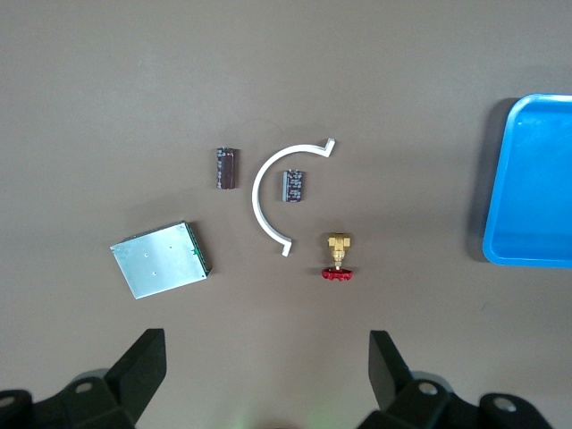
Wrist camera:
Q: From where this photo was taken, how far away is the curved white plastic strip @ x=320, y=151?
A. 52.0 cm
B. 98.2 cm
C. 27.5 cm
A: A
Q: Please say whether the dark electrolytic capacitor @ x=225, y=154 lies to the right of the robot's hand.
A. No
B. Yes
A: A
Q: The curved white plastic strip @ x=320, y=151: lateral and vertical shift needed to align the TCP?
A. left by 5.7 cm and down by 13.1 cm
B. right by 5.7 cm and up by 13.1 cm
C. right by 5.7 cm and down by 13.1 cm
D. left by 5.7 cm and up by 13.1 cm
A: B
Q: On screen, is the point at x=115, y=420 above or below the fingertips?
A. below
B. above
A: A
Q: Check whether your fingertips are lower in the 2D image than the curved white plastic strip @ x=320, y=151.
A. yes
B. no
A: A
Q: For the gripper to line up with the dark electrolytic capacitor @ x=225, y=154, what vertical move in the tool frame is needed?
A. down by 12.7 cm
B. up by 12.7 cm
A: B
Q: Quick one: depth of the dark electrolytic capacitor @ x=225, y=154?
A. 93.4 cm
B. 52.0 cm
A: B
